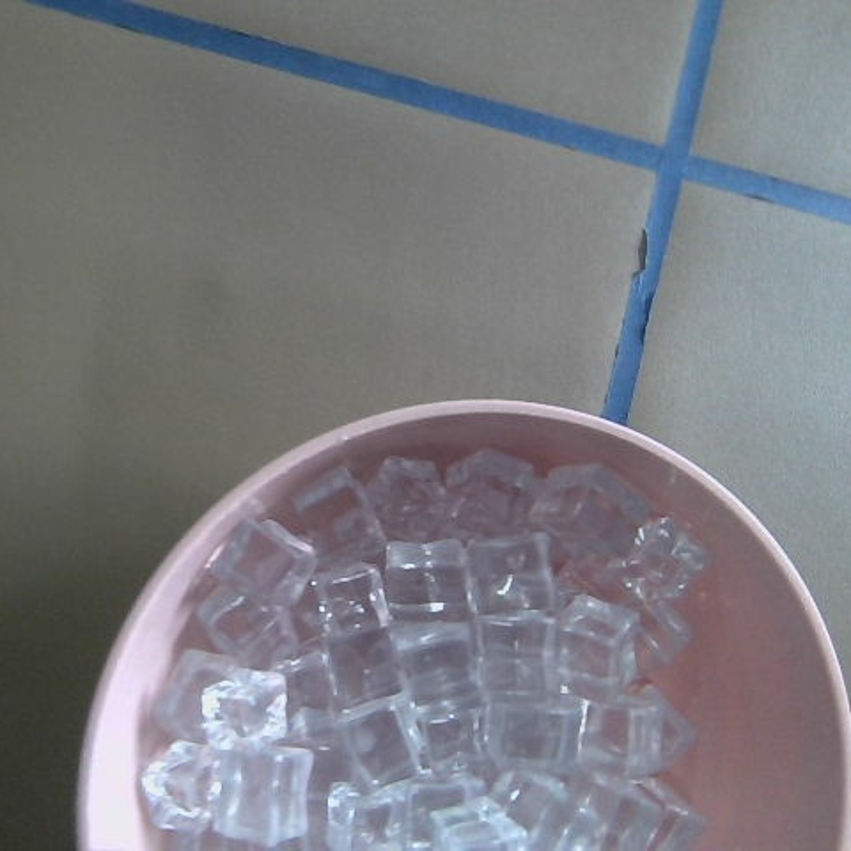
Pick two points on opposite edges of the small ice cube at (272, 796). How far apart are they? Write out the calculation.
Real span: about 2.5 cm
Endpoints: (220, 792), (304, 799)
Span in the image = sqrt((304 - 220)^2 + (799 - 792)^2) = 84 px
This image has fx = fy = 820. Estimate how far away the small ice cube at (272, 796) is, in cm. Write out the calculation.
Distance = focal length * real span / span in the image = 820 * 2.5 / 84 = 24.4 cm
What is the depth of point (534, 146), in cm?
31.5
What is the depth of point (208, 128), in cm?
30.6
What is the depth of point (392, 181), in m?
0.311
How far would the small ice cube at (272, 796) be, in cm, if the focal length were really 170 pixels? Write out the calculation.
Distance = focal length * real span / span in the image = 170 * 2.5 / 84 = 5.1 cm
